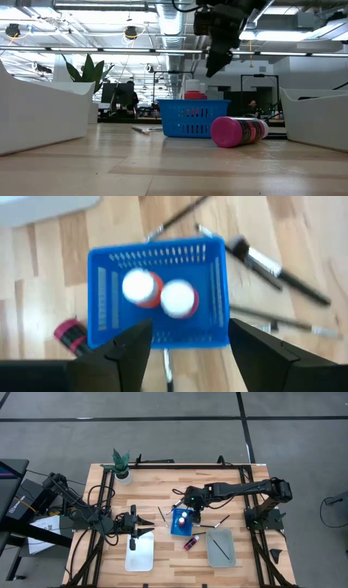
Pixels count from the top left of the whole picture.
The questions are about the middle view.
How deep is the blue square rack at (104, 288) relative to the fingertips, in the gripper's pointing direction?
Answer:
11.6 cm
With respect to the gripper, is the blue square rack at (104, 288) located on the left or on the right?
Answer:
left
